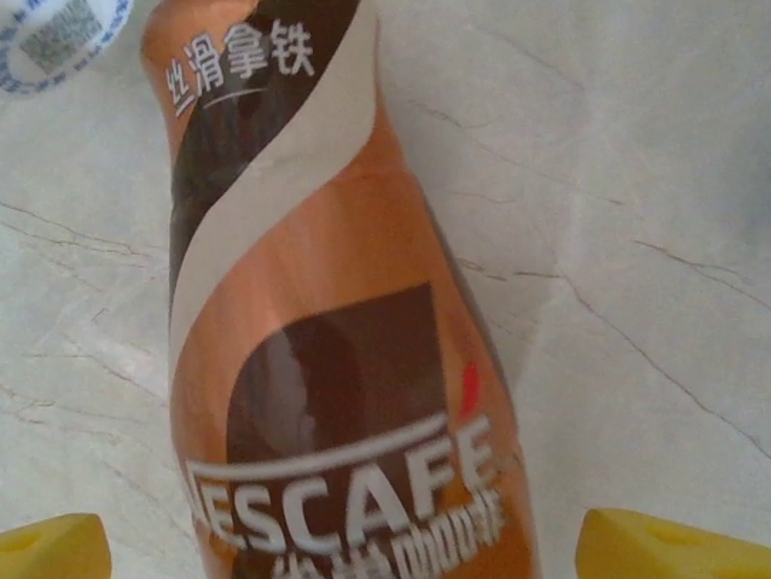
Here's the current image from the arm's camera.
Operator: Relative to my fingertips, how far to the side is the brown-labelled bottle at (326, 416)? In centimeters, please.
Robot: 0.2 cm left
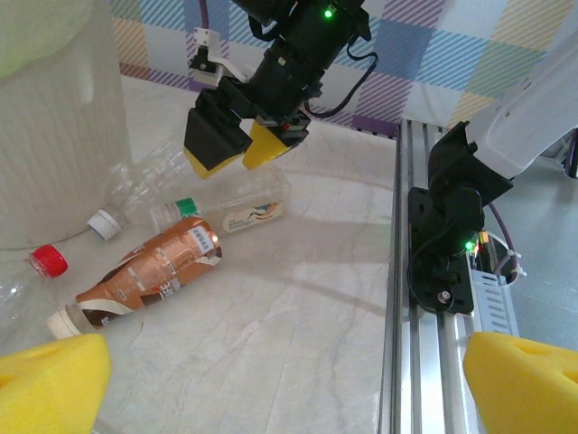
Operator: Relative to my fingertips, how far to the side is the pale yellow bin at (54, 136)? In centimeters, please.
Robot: 20.2 cm left
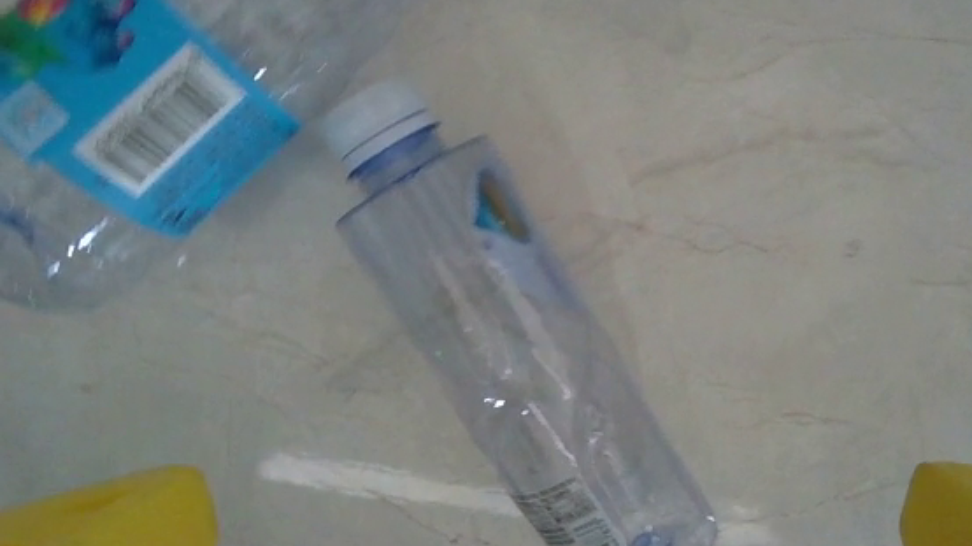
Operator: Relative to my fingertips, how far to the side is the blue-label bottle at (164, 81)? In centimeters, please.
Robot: 9.5 cm left
